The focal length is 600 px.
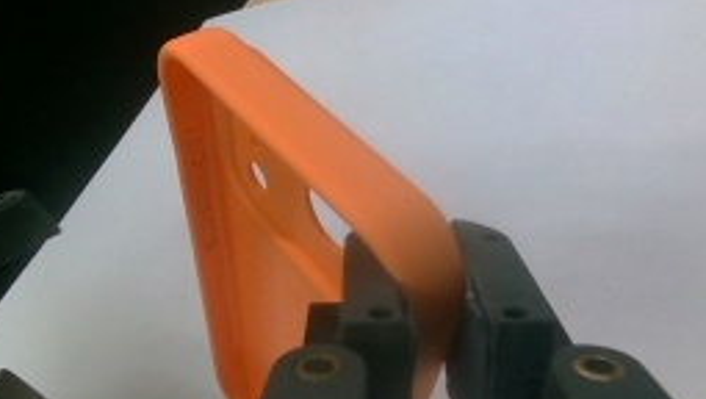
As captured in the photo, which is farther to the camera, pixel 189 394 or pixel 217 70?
pixel 189 394

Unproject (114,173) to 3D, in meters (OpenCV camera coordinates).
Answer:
(-0.206, -0.022, 0.528)

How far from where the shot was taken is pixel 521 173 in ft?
0.897

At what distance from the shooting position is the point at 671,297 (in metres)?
0.202

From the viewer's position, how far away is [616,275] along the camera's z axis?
219 mm

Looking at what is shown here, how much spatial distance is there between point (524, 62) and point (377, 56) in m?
0.113

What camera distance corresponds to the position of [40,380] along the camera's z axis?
1.308ft

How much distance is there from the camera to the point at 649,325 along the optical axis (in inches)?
7.91

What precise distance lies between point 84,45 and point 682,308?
3.692 feet

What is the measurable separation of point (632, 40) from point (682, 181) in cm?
9.0

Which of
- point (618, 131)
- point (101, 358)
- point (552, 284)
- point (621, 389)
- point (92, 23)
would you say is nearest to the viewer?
point (621, 389)

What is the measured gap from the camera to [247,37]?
21.36 inches

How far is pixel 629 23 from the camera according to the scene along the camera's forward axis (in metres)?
0.292

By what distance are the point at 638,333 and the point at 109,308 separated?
33.1cm

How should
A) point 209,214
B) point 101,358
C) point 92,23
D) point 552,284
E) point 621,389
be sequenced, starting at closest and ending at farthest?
point 621,389 → point 209,214 → point 552,284 → point 101,358 → point 92,23

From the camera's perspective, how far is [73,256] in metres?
0.480

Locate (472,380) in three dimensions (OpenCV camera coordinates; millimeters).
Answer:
(16, 24, 79)

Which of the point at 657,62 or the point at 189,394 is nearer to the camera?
the point at 657,62

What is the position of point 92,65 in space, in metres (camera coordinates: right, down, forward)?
(-0.470, -0.242, 1.112)

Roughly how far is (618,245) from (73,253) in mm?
414

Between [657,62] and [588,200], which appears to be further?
[657,62]

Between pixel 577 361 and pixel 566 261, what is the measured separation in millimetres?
176

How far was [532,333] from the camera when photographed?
7.1 cm
